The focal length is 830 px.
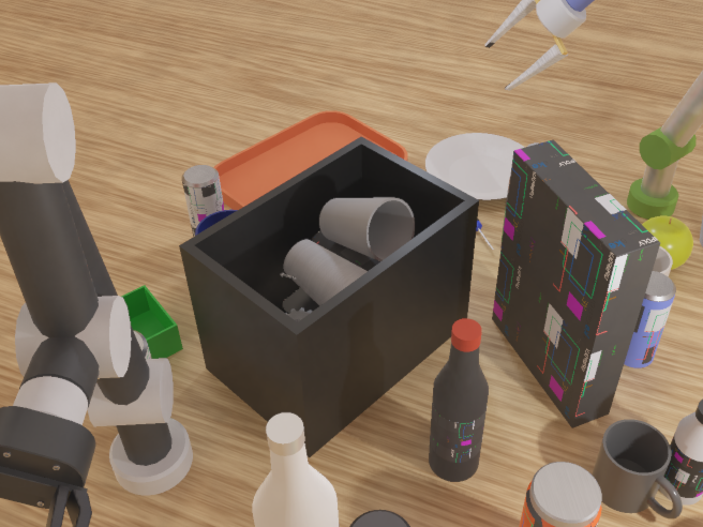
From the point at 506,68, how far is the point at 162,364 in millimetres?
1047

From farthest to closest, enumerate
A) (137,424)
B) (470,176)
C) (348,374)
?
(470,176) → (348,374) → (137,424)

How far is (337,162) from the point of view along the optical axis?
3.523ft

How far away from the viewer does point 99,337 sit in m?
0.68

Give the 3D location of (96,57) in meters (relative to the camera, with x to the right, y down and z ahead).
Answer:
(-0.529, -0.429, 1.722)

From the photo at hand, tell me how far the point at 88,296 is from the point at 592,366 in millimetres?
563

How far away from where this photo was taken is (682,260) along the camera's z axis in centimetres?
118.1

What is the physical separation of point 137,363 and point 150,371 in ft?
0.15

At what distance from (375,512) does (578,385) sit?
309 mm

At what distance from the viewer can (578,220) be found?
0.87 meters

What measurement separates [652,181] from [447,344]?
17.14 inches

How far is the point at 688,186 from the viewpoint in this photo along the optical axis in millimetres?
1361

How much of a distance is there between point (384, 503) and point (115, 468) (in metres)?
0.31

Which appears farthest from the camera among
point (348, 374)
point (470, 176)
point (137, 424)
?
point (470, 176)

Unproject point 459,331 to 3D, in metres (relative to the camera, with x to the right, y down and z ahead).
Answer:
(0.108, 0.068, 0.832)

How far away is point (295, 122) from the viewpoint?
152.7 cm

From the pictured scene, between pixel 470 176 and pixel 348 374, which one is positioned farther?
pixel 470 176

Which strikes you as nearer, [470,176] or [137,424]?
[137,424]

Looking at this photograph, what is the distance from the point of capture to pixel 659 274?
1.02 metres

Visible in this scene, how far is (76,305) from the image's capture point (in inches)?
26.23

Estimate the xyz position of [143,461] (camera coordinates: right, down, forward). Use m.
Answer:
(-0.237, 0.225, 0.951)

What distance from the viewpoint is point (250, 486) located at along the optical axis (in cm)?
97.3

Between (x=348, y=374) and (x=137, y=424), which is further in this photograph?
(x=348, y=374)
